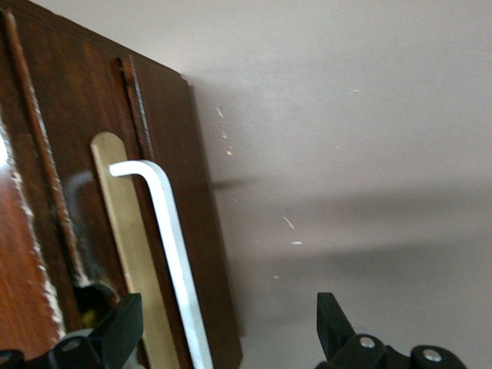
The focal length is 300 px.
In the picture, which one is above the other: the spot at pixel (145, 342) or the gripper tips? the gripper tips
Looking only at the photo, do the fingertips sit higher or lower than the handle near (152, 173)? lower
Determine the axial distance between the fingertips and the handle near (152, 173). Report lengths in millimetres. 20
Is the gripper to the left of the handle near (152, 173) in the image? no
